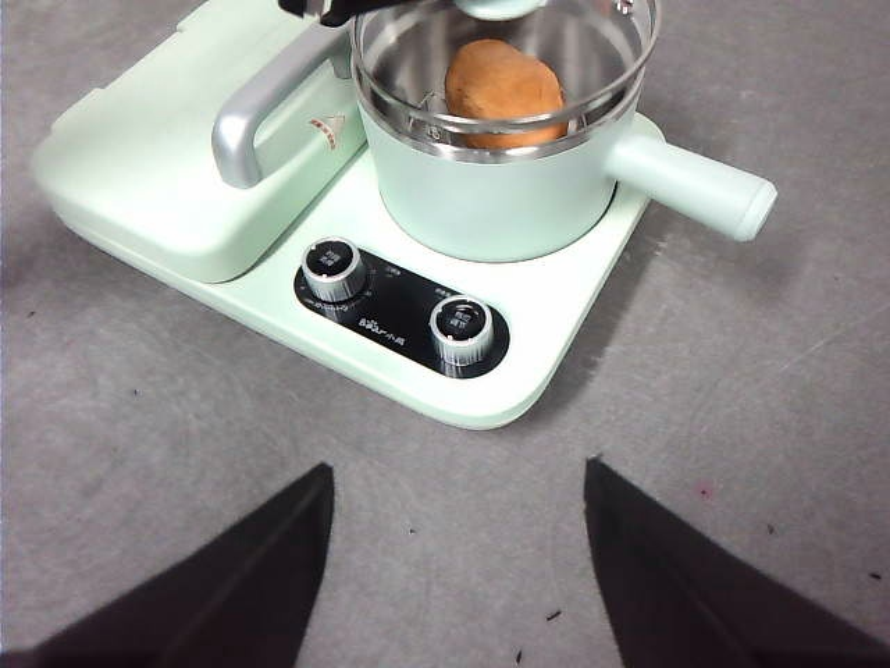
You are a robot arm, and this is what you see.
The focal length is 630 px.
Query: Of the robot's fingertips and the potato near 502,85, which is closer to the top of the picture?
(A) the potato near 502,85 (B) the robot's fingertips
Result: (A)
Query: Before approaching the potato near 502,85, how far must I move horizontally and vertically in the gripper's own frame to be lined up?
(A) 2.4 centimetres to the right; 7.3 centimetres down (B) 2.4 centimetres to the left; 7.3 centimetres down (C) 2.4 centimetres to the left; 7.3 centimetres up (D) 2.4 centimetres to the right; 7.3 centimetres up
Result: (D)
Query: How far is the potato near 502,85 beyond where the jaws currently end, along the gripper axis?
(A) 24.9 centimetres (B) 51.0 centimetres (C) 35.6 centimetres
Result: (A)
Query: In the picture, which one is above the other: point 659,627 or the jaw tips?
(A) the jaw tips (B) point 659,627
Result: (A)
